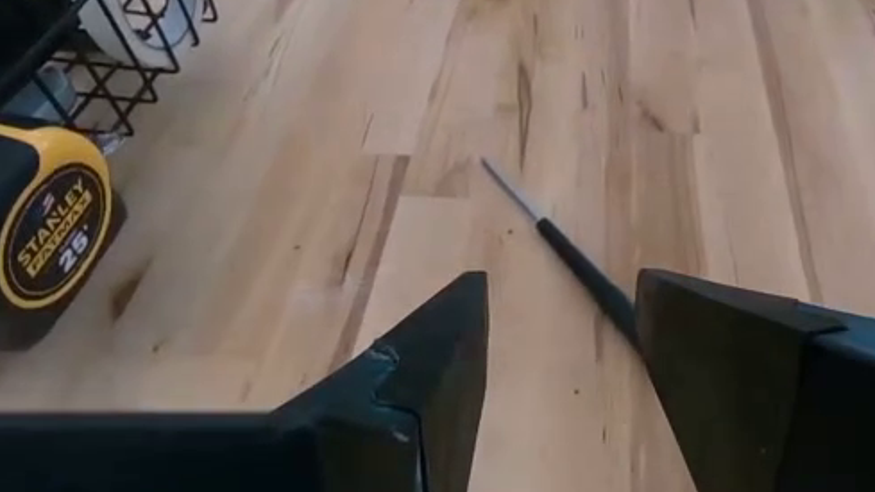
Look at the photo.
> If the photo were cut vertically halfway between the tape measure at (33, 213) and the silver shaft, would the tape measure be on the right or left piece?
Left
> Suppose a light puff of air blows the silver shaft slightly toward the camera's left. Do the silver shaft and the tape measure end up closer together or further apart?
Closer together
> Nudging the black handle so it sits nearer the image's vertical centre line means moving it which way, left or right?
Left
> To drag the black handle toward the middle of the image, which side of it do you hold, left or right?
Left
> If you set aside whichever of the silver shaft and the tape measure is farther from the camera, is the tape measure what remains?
Yes
